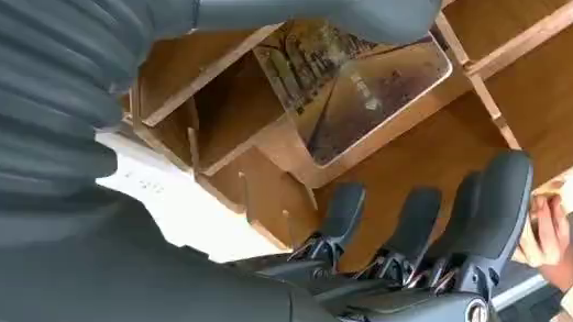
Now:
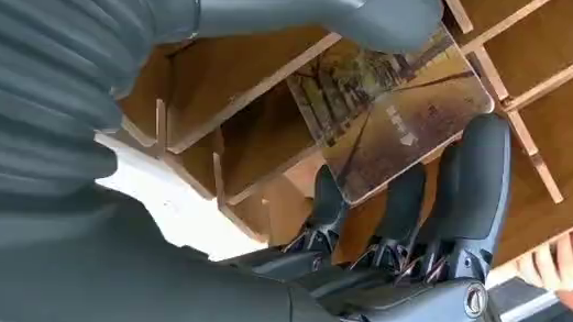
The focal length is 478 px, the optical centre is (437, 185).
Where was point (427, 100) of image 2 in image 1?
[389, 66]
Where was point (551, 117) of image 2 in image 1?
[513, 81]
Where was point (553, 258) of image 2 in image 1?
[535, 233]
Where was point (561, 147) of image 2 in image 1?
[525, 111]
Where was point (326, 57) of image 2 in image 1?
[292, 29]
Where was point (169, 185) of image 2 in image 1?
[149, 166]
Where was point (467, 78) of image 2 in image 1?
[426, 43]
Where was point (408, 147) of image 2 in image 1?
[372, 112]
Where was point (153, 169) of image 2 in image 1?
[131, 151]
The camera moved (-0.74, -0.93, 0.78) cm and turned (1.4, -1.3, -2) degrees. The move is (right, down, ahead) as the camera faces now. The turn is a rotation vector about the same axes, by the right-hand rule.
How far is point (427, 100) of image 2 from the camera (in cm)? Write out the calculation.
In image 1: (389, 66)
Lens distortion: small
Without the rotation = (389, 66) rotated by (-1.4, 1.3, 2) degrees = (404, 77)
Parallax in x = 404 - 427 = -23 px
Pixels from centre = 404 - 437 = -33 px
Depth = (focal length × move right - pixels from centre × move ahead) / parallax = (478 × (-0.74) - (-33) × 0.78) / (-23) = (-353.72 - (-25.74)) / (-23) = -327.98 / (-23) = 14.3 cm
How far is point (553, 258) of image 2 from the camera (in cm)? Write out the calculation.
In image 1: (535, 233)
Lens distortion: small
Without the rotation = (535, 233) rotated by (-1.4, 1.3, 2) degrees = (545, 249)
Parallax in y = 249 - 258 = -9 px, too small to triangulate
Estimated depth ≈ 52.4 cm
